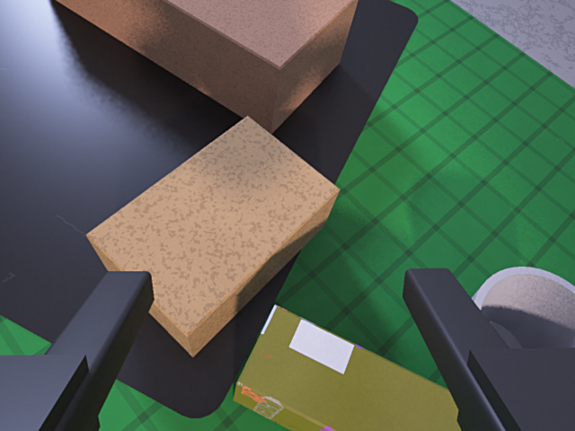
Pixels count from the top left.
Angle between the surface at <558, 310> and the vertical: 11°
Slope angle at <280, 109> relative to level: 90°
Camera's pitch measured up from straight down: 30°
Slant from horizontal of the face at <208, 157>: 0°
